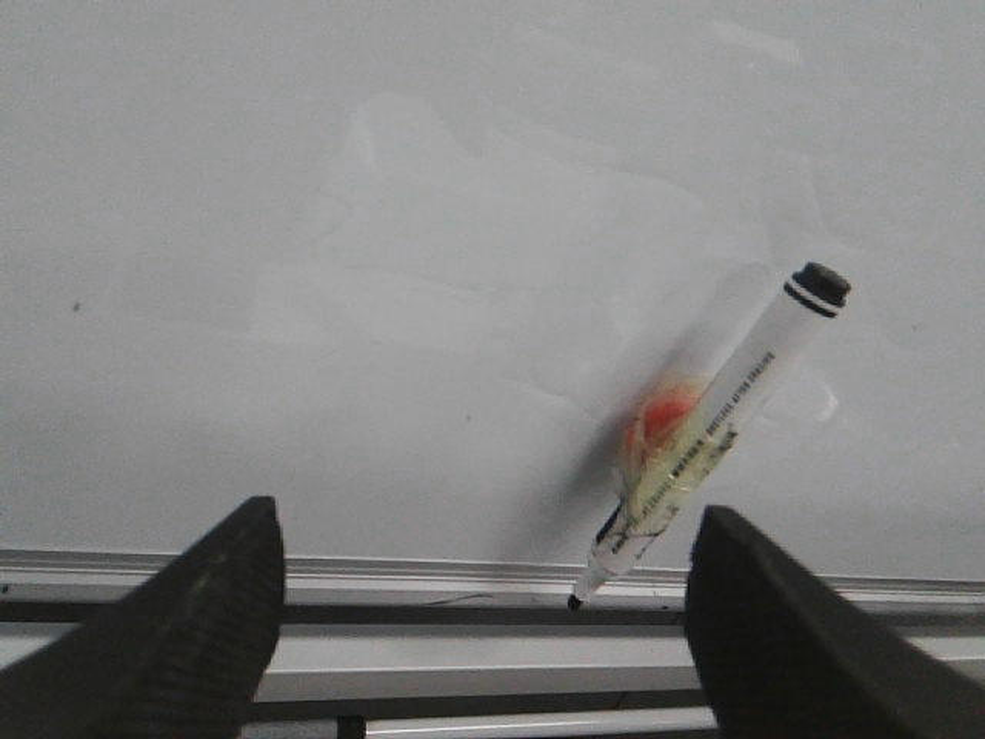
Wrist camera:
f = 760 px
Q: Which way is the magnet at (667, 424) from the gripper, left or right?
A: right
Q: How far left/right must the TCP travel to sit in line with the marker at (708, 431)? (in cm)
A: right 6.2 cm
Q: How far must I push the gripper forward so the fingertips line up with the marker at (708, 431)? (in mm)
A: 93 mm
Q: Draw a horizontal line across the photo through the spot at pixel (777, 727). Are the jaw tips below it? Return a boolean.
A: false
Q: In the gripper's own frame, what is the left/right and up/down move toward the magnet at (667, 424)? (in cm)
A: right 5.4 cm, down 3.1 cm
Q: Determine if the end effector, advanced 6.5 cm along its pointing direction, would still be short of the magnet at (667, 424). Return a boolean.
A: true
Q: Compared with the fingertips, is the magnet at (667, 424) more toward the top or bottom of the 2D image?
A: top
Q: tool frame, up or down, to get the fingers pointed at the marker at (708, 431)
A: down
